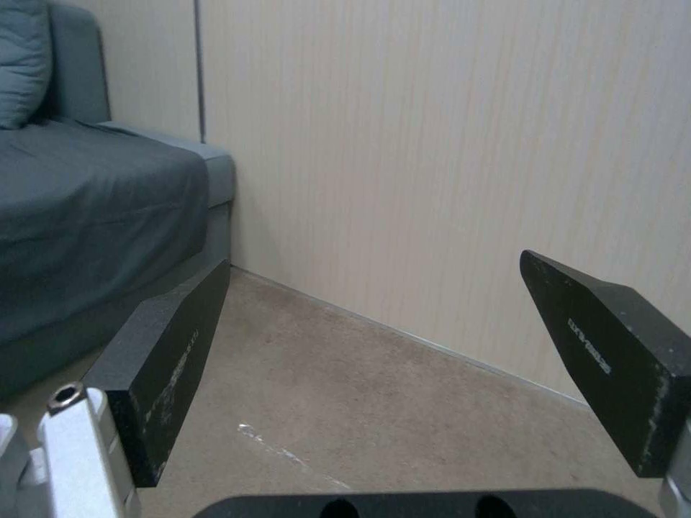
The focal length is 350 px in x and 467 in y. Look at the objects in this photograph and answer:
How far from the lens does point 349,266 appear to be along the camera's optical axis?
3.059 feet

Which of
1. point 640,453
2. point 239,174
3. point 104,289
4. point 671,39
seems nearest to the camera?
point 640,453

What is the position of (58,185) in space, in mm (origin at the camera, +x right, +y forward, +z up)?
(-521, 629, 99)

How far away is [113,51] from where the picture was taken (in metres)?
1.098

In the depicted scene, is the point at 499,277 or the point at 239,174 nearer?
the point at 499,277

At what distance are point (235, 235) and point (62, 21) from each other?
0.701 meters

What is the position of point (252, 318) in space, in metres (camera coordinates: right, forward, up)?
(-0.249, 0.920, -0.117)

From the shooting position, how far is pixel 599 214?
660mm

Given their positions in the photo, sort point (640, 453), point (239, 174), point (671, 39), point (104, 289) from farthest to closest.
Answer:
point (239, 174) → point (104, 289) → point (671, 39) → point (640, 453)

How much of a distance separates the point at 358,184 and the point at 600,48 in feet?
1.638

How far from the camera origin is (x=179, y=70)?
3.281 feet

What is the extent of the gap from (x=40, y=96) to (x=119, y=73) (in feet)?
0.703

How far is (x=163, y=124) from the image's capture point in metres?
1.090

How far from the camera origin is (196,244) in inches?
37.52

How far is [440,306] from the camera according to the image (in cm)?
85.5

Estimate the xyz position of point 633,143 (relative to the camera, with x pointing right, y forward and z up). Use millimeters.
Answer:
(503, 613, 152)

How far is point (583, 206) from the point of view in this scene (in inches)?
26.36

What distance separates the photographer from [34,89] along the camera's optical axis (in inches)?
39.81

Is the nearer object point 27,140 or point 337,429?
point 337,429

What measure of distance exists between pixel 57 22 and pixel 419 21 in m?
1.078

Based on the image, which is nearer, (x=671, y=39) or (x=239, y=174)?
(x=671, y=39)

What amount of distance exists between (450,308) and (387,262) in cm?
17.2

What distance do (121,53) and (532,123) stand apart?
3.840 ft
